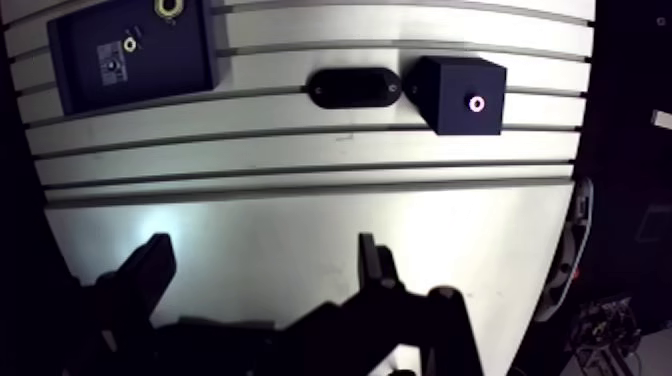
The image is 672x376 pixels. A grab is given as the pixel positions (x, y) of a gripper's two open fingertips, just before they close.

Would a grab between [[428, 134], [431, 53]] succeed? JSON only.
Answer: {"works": true}

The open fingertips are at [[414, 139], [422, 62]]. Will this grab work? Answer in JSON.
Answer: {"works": false, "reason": "slips"}

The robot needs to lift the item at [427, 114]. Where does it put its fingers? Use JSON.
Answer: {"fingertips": [[429, 132], [436, 55]]}

